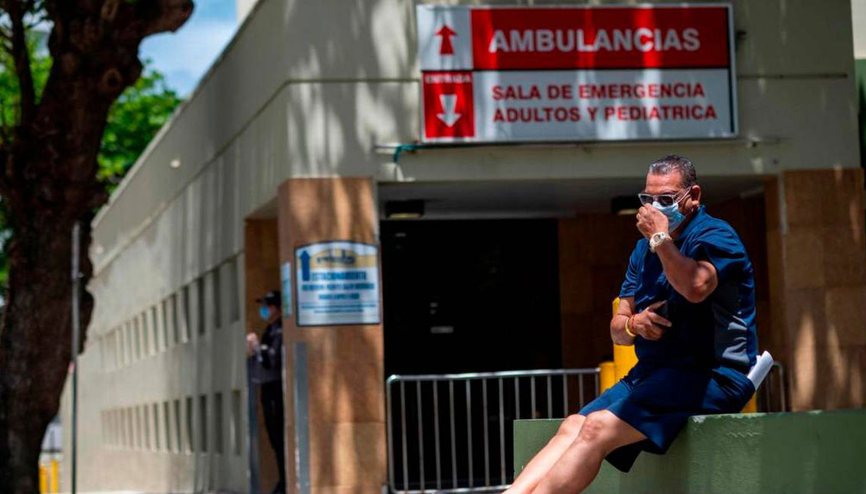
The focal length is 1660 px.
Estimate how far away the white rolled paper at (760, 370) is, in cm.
679.7
